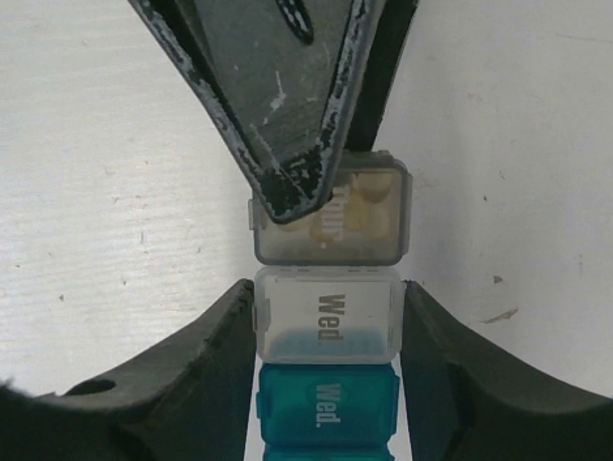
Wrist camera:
Tell me how far into the scene the surface at (558,444) sits, measured from the camera. Report lengths in centimeters.
4.6 cm.

What's the distance from my viewpoint to the surface at (208,73), in centimeters?
9.6 cm.

How far away does the surface at (157,442) sit from the point where this was shot, in centimeters?
6.4 cm.

Which is at less depth: the surface at (321,135) or the surface at (354,227)?
The surface at (321,135).

The surface at (211,75) is how far from the camera, in centimeters?
9.6 cm.

Is the surface at (286,301) at less than 33 cm from the camera?
Yes.

How far are the surface at (208,73) and the surface at (157,442) from each other, in centimeters?
6.4 cm.

